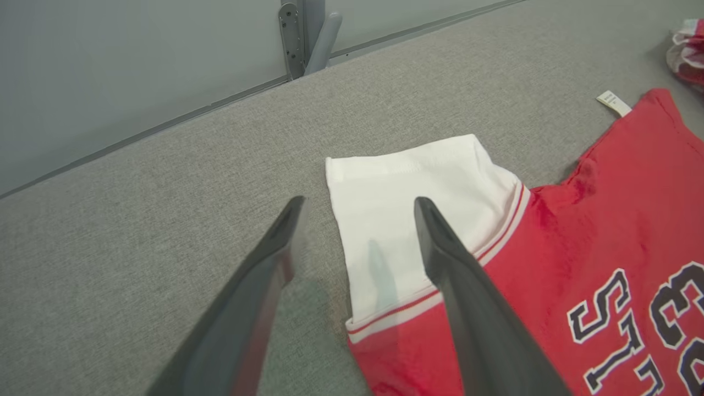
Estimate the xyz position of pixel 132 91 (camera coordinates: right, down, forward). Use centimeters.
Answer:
(-37.0, -15.9, 42.8)

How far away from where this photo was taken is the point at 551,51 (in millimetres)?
312

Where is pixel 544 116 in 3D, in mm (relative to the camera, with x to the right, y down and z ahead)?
(185, -69, 258)

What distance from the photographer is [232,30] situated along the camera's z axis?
0.434 meters

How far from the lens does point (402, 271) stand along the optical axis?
0.173 metres

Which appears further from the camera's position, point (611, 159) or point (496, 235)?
point (611, 159)

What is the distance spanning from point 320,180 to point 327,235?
4.3cm

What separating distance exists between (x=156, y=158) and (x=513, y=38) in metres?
0.395

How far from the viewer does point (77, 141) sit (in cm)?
44.1

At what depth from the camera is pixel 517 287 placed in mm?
180

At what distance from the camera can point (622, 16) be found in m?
0.390

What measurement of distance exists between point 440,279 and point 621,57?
1.474 ft

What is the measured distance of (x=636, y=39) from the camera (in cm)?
36.0

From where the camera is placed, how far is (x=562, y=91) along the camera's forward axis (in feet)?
0.916

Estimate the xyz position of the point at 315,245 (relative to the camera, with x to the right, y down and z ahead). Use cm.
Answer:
(-2.7, 3.9, 18.1)

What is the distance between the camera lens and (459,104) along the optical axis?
252 mm

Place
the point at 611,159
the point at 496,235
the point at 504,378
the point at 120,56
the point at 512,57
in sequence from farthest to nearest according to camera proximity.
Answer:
the point at 120,56
the point at 512,57
the point at 611,159
the point at 496,235
the point at 504,378

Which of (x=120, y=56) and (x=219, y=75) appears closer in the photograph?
(x=120, y=56)

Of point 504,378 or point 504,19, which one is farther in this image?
point 504,19

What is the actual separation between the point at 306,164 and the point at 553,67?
301mm

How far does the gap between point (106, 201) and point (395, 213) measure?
0.677 ft

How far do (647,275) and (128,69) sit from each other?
26.12 inches

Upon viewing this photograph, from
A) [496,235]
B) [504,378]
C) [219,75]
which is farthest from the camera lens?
[219,75]
